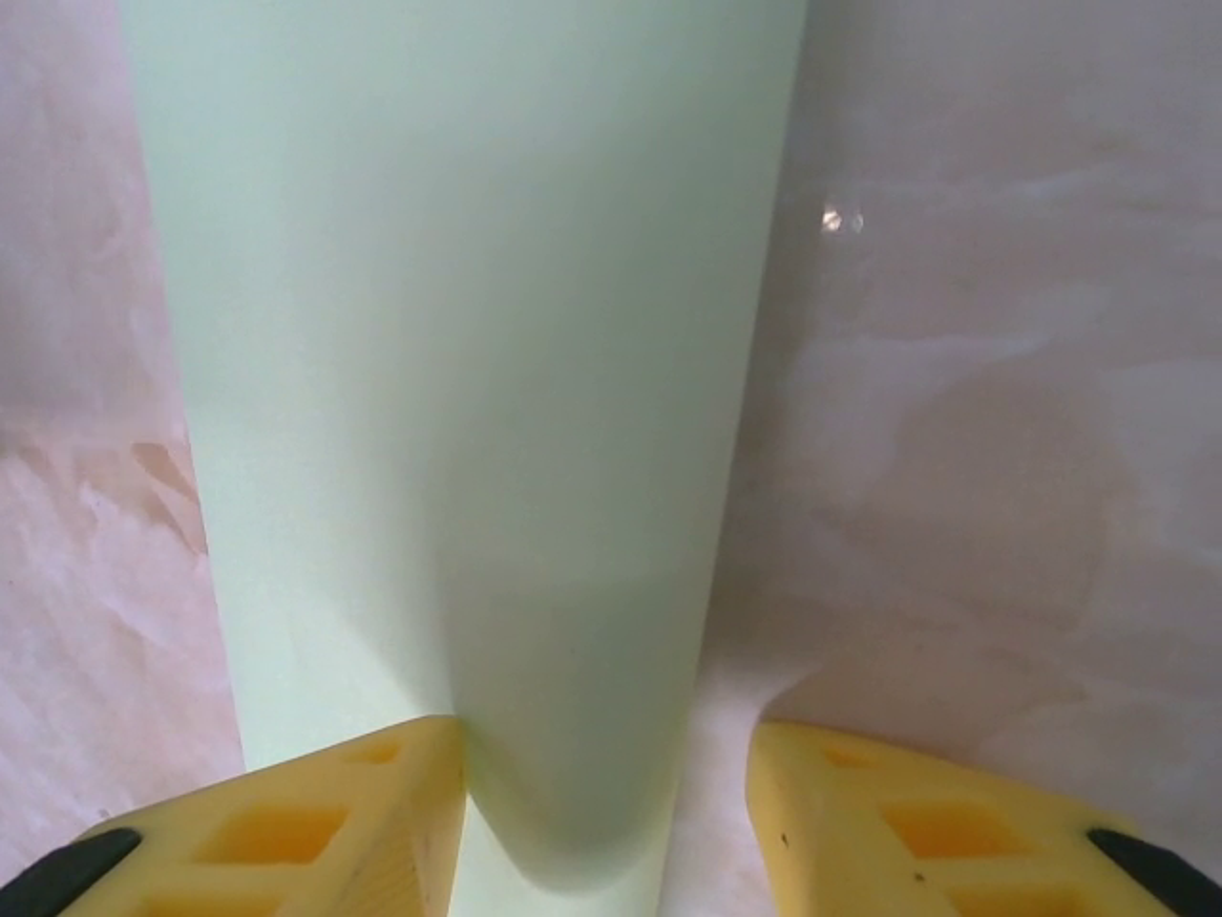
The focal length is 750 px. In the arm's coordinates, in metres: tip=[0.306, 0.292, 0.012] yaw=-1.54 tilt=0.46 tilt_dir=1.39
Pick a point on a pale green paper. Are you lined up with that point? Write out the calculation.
Pale green paper: pixel (464, 228)
Where the gripper would land: (616, 750)
Offset right in the image ≈ -0.016 m
Offset up in the image ≈ 0.062 m
Image right, in the arm's axes = (cos(yaw), sin(yaw)) = (cos(-1.54), sin(-1.54)) = (0.031, -1.000)
Image up, in the arm's axes = (-sin(yaw), cos(yaw)) = (1.000, 0.031)
Move = offset right · image right + offset up · image up = -0.016 · (0.031, -1.000) + 0.062 · (1.000, 0.031) = (0.062, 0.018) m
New position = tip + move = (0.306, 0.292) + (0.062, 0.018) = (0.368, 0.310) m
Distance to move = √(0.062² + 0.018²) = 0.065 m
Lined up (within 0.02 m)? 0.065 ≥ 0.02, so no
